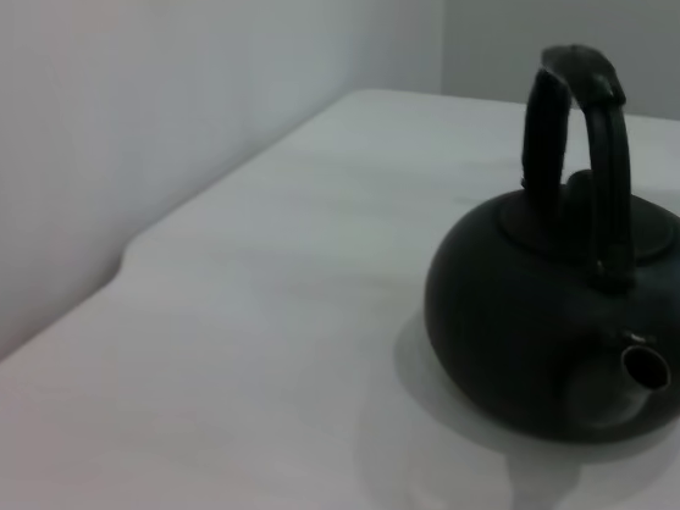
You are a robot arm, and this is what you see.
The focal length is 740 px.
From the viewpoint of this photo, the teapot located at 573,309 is 0.280m away.
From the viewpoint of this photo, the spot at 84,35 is 0.442m away.
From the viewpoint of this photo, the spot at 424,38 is 0.914m away.
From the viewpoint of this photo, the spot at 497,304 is 0.299m away.
